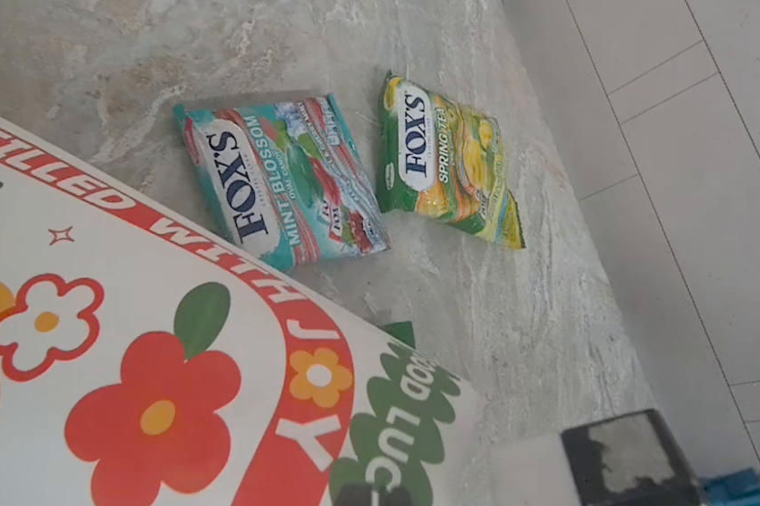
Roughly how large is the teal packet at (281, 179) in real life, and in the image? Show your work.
True size ~ 12.4 cm
Opposite edges: (262, 104), (302, 263)
Apparent size = sqrt((302 - 262)**2 + (263 - 104)**2) = 164 px
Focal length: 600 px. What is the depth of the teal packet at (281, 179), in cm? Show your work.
Distance = focal length * true size / apparent size = 600 * 12.4 / 164 = 45.4 cm
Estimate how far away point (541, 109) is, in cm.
73.5
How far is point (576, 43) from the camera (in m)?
0.765
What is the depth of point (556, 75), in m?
0.791
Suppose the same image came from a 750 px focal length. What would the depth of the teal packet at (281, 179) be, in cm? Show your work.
Distance = focal length * true size / apparent size = 750 * 12.4 / 164 = 56.7 cm
